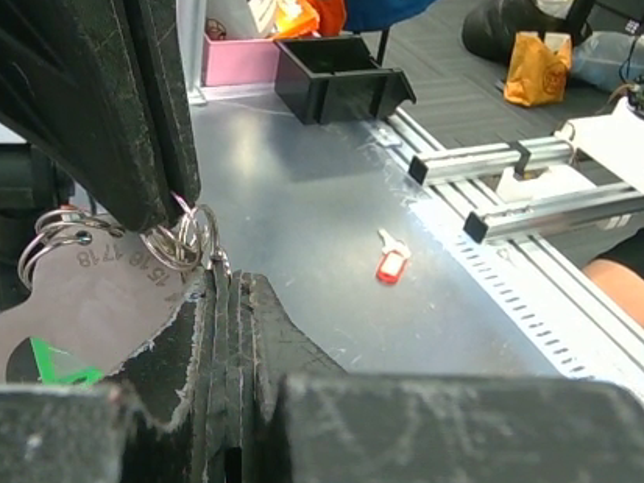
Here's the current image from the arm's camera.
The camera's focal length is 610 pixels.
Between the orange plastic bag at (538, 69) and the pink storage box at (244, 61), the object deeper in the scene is the orange plastic bag.
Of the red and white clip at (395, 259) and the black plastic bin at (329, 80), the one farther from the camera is the black plastic bin.
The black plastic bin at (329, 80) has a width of 7 inches.
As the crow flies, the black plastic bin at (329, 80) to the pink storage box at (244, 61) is 6 inches.
